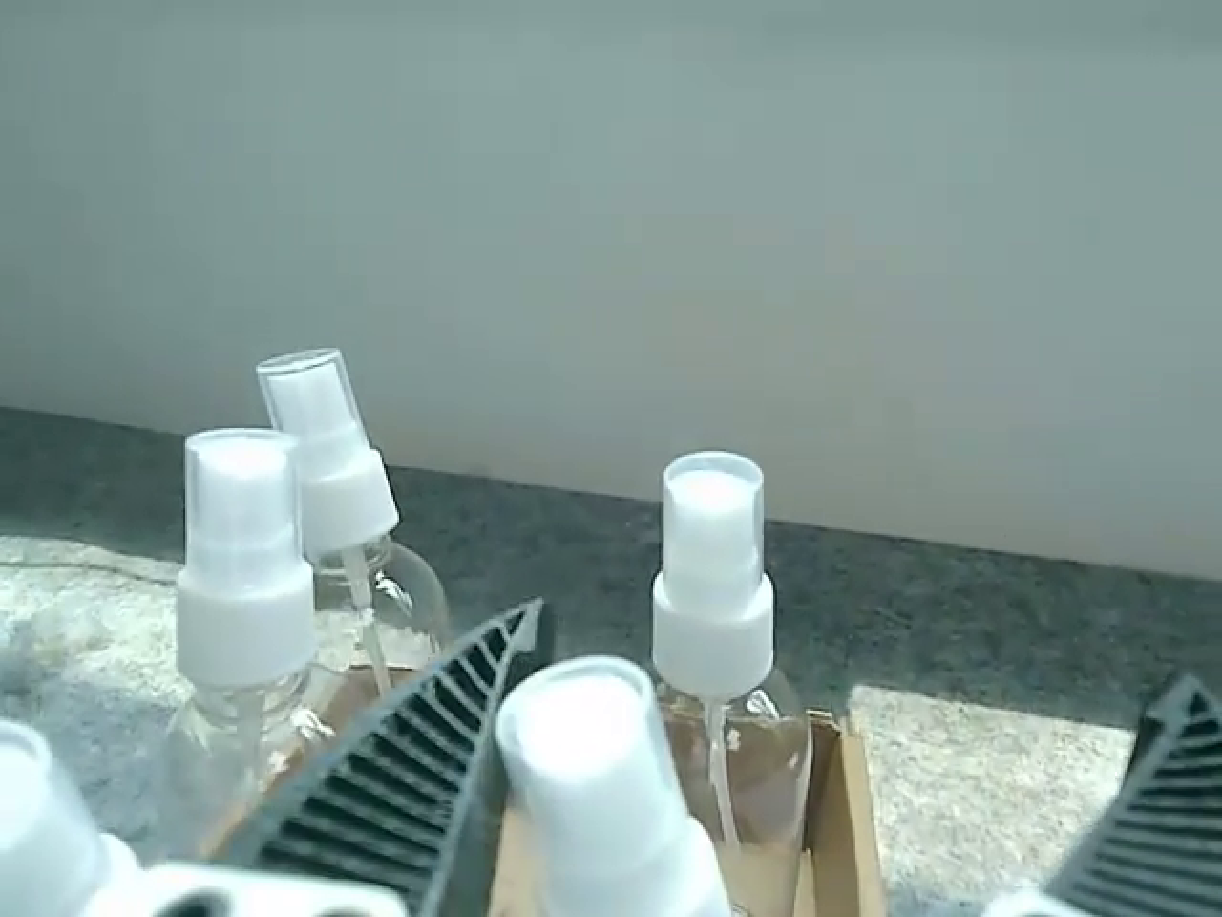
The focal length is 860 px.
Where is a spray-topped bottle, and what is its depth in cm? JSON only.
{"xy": [379, 600], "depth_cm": 19.6}
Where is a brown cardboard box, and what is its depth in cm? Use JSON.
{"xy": [842, 877], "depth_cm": 20.8}
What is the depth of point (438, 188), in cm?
36.8
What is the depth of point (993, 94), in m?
0.30
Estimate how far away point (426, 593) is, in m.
0.21
